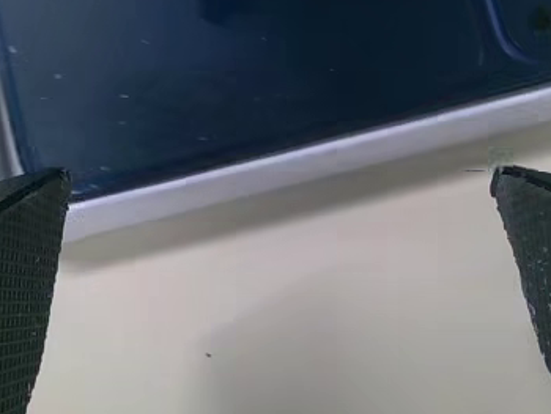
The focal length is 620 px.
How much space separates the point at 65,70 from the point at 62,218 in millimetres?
57

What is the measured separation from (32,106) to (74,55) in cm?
1.5

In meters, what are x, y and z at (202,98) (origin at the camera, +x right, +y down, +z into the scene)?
(-0.017, -0.025, 0.140)

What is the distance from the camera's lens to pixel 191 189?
0.14 meters

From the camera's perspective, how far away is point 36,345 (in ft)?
0.28

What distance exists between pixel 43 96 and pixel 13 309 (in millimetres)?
75

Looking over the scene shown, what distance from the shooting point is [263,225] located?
159mm

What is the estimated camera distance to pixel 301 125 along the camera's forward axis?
14.3 centimetres

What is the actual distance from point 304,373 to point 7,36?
4.10 inches

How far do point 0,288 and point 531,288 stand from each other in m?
0.07

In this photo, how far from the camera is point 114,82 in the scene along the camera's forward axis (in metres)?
0.14

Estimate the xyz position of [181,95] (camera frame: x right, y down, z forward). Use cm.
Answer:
(-2.2, -2.6, 14.0)

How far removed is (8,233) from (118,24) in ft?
0.26

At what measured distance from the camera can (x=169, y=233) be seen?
0.517 ft

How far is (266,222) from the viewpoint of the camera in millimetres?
160

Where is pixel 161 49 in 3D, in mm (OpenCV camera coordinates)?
(-26, -36, 140)

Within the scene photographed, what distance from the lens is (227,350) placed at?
5.88 inches

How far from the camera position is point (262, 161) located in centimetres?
14.3
